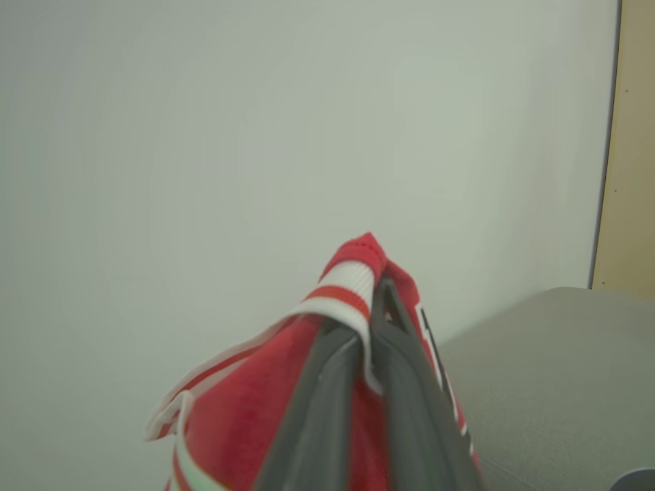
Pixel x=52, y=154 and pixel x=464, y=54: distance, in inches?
~31.3 inches
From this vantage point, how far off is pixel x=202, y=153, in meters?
0.461 meters.
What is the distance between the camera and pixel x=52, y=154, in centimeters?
Roughly 37.7 centimeters.
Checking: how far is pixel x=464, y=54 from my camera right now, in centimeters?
Close to 73.4 centimeters.
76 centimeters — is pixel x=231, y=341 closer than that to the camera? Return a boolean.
True
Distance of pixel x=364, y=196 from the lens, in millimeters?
629 millimeters, roughly.
